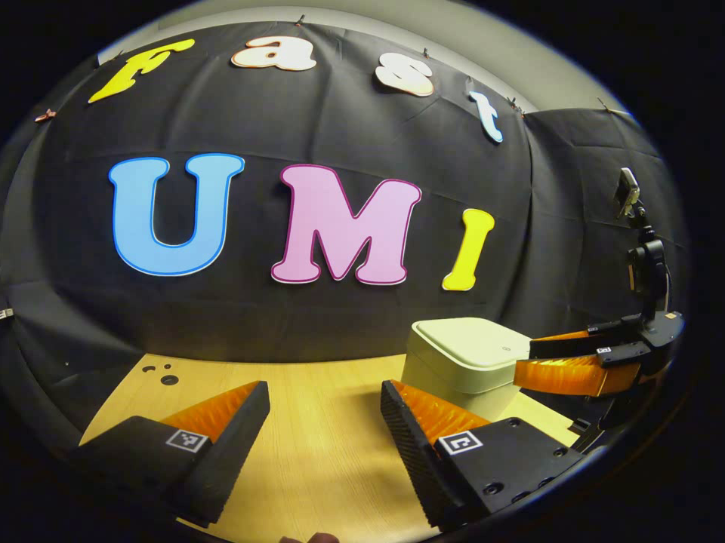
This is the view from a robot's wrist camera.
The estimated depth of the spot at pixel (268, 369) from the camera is 63 centimeters.
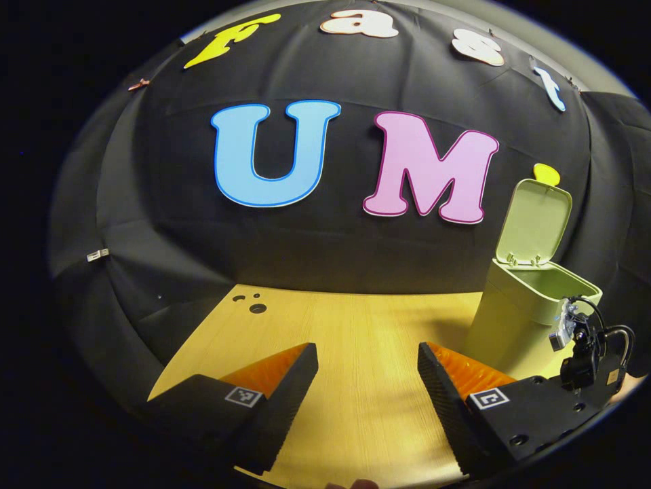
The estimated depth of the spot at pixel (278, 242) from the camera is 63 centimeters.
